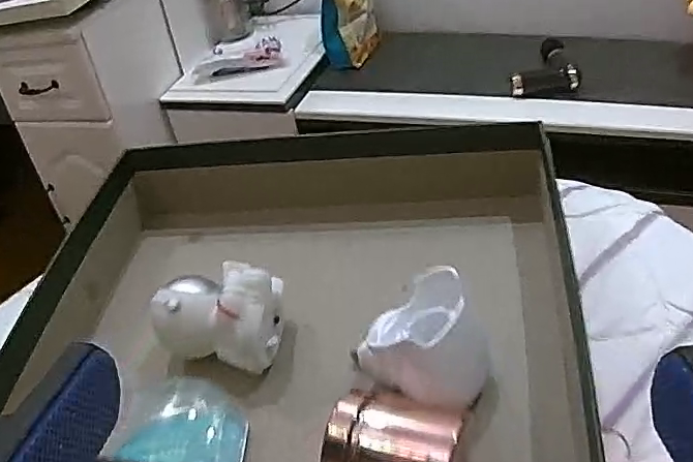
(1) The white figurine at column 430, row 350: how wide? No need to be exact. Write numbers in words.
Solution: five centimetres
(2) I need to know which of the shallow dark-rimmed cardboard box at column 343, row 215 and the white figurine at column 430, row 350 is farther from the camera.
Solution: the shallow dark-rimmed cardboard box
